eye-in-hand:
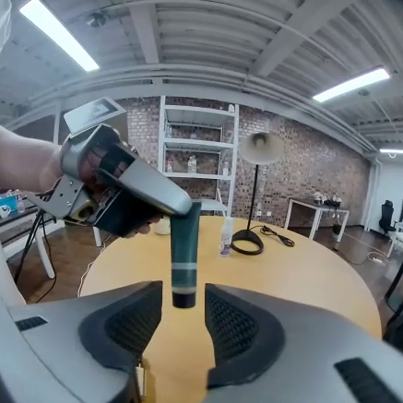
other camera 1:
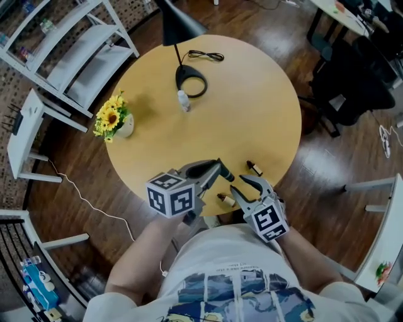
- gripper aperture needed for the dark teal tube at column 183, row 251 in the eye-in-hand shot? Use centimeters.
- 2.5 cm.
